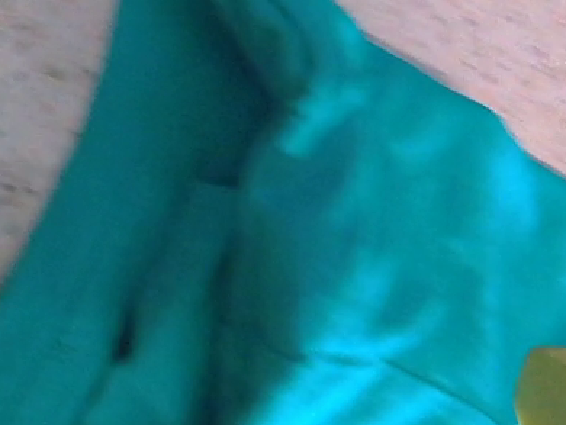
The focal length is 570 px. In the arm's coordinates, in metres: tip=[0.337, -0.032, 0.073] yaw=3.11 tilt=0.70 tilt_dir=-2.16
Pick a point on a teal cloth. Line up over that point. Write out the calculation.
Teal cloth: at (288, 280)
Where the gripper would land: (155, 327)
Gap right in the image ≈ 0.023 m
Gap up in the image ≈ 0.013 m
Image right, in the arm's axes = (cos(yaw), sin(yaw)) = (cos(3.11), sin(3.11)) = (-1.000, 0.032)
Image up, in the arm's axes = (-sin(yaw), cos(yaw)) = (-0.032, -1.000)
Move = gap right * image right + gap up * image up = 0.023 * (-1.000, 0.032) + 0.013 * (-0.032, -1.000) = (-0.023, -0.012) m
Target = tip + move = (0.337, -0.032) + (-0.023, -0.012) = (0.314, -0.044) m
Distance to move = sqrt((-0.023)^2 + (-0.012)^2) = 0.026 m
Lined up before moving (within 0.02 m)? 0.026 >= 0.02, so no
